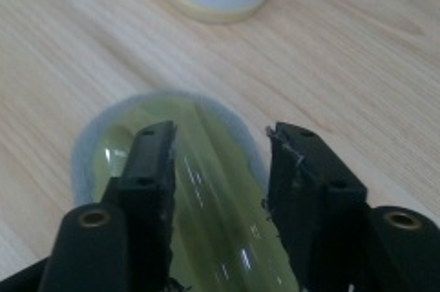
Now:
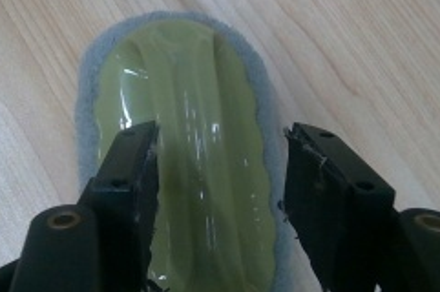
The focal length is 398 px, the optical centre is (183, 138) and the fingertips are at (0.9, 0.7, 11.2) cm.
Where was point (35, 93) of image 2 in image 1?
[28, 200]
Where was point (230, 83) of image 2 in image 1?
[220, 144]
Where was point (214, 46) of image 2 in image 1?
[197, 113]
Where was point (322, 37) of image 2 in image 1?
[285, 88]
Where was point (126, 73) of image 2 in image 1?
[118, 156]
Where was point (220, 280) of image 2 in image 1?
out of view
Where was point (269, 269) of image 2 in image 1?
out of view
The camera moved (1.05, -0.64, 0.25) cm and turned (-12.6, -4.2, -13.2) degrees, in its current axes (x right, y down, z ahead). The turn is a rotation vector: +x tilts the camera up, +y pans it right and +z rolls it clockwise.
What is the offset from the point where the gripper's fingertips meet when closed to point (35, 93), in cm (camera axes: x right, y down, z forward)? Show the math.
In image 1: (28, 200)
Lens distortion: small
Corrected for the turn = (28, 200) rotated by (12.6, 4.2, 13.2) degrees = (61, 79)
Shift in x = 61 - 35 = 26 px
Pixels from centre = 61 - 183 = -122 px
Depth = (focal length × move right - pixels from centre × move ahead) / shift = (398 × 1.05 - (-122) × 0.25) / 26 = (417.9 - (-30.5)) / 26 = 448.4 / 26 = 17.2 cm
Right of the camera = (x - centre x) × depth / focal length = (35 - 183) × 17.2 / 398 = -6.4 cm
Down from the camera = (y - centre y) × depth / focal length = (93 - 138) × 17.2 / 398 = -1.9 cm
Offset = (right, down, depth) - fingertips = (-6.4, -1.9, 17.2) - (0.9, 0.7, 11.2) = (-7.3, -2.6, 6.0) cm
Is that point where the fingertips would close? no
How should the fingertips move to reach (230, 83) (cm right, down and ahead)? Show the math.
In image 1: (220, 144)
Lens distortion: small
Corrected for the turn = (220, 144) rotated by (12.6, 4.2, 13.2) degrees = (258, 68)
Shift in x = 258 - 230 = 28 px
Pixels from centre = 258 - 183 = 75 px
Depth = (focal length × move right - pixels from centre × move ahead) / shift = (398 × 1.05 - 75 × 0.25) / 28 = (417.9 - 18.75) / 28 = 399.15 / 28 = 14.3 cm
Right of the camera = (x - centre x) × depth / focal length = (230 - 183) × 14.3 / 398 = 1.7 cm
Down from the camera = (y - centre y) × depth / focal length = (83 - 138) × 14.3 / 398 = -2.0 cm
Offset = (right, down, depth) - fingertips = (1.7, -2.0, 14.3) - (0.9, 0.7, 11.2) = (0.8, -2.7, 3.1) cm
Is that point where the fingertips would close? no
